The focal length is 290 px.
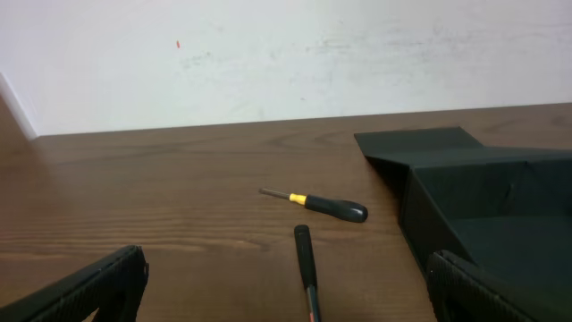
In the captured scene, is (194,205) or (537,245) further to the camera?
(194,205)

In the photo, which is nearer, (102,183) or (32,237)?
(32,237)

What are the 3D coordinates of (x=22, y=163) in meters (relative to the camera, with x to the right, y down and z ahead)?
(-0.491, 0.003, 0.530)

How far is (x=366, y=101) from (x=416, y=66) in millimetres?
113

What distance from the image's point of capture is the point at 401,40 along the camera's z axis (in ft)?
1.78

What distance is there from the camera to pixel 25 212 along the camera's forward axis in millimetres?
402

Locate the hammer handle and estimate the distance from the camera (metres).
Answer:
[306, 260], 0.294 metres

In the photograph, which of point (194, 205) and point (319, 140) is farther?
point (319, 140)

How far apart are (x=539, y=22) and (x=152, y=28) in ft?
2.33

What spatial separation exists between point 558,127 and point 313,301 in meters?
0.56

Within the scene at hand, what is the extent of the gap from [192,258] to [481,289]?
29.8 cm

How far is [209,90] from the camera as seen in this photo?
23.11 inches

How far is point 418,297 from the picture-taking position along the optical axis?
26.0 cm

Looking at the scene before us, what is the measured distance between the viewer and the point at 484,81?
1.919ft

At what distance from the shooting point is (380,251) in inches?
12.05

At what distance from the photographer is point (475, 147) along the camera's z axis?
18.55 inches

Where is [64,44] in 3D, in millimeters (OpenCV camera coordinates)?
(-418, -219, 536)

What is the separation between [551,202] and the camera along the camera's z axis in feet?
1.07
